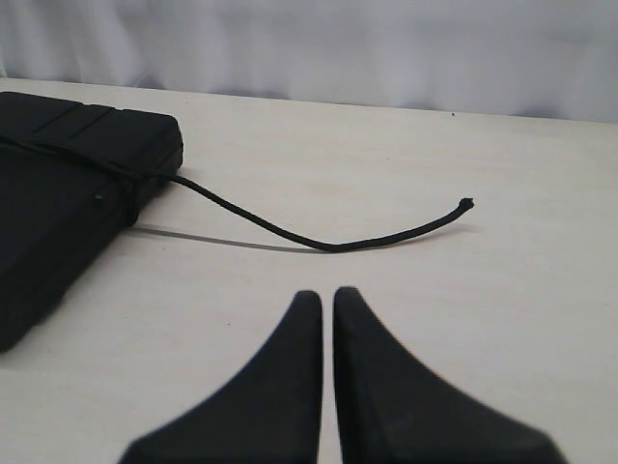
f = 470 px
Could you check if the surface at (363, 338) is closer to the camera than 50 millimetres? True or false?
false
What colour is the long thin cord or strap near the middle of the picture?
Black
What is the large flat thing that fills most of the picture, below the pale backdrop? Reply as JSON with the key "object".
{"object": "table"}
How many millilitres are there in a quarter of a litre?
250 millilitres
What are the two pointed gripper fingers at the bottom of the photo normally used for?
They are used to grip and pick up objects.
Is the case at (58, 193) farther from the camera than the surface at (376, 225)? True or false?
false
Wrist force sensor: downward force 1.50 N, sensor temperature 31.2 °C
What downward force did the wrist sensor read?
The wrist sensor read a downward force of 1.50 N.
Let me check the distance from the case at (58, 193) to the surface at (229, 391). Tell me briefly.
The case at (58, 193) and the surface at (229, 391) are 372 millimetres apart.
